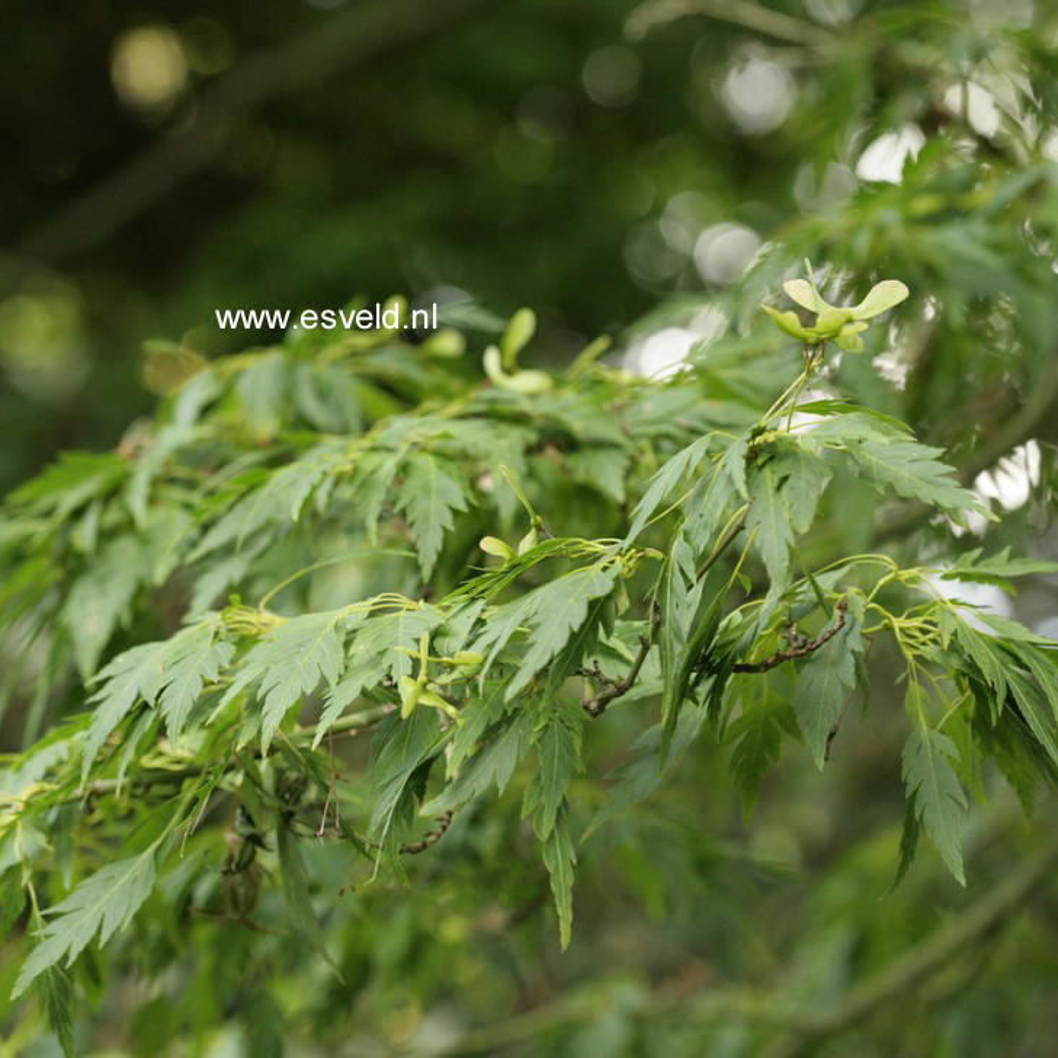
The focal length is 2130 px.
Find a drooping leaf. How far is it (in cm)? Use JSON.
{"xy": [830, 680], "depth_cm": 64.1}
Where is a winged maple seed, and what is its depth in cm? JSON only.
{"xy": [834, 314], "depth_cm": 63.4}
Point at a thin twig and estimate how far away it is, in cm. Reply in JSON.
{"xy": [797, 647], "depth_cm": 65.3}
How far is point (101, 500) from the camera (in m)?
0.882
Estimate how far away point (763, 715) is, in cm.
69.8
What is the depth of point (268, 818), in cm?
75.7
